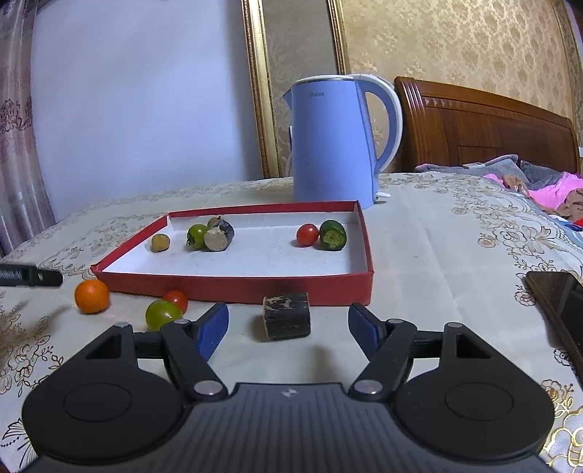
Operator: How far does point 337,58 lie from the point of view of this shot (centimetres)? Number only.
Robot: 91.6
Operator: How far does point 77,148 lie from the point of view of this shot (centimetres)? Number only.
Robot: 100.9
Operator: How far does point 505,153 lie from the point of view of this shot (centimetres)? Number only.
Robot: 106.7
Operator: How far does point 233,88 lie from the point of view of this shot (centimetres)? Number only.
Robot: 101.3
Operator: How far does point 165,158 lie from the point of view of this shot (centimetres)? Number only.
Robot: 110.1
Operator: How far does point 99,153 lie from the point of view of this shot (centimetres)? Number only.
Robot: 104.0
